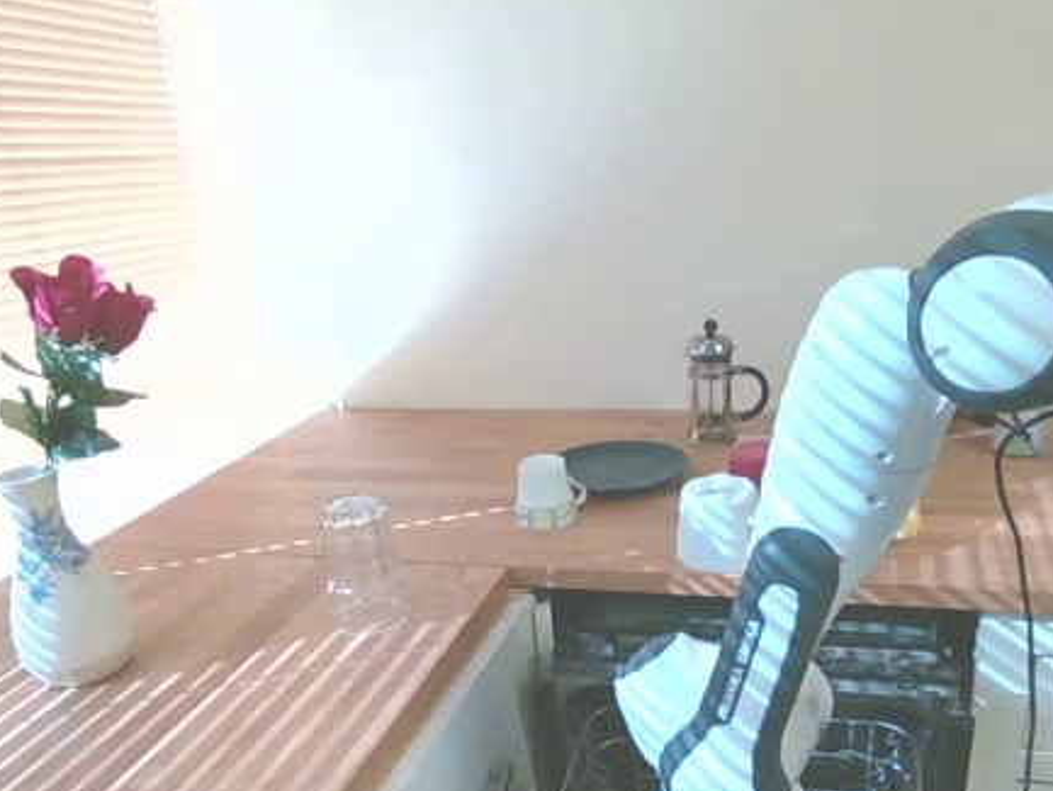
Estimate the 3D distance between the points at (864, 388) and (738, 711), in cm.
23.9
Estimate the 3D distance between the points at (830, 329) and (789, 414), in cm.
6.6
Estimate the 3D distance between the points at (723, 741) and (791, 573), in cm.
13.8
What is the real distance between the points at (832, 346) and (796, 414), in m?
0.054
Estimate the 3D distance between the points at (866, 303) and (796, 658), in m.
0.236
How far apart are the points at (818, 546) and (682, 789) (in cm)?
21.6
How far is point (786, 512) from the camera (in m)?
0.648
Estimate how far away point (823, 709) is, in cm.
77.4
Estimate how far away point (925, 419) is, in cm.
61.1
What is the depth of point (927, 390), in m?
0.601
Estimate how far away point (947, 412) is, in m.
0.617
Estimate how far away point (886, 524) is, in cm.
64.5
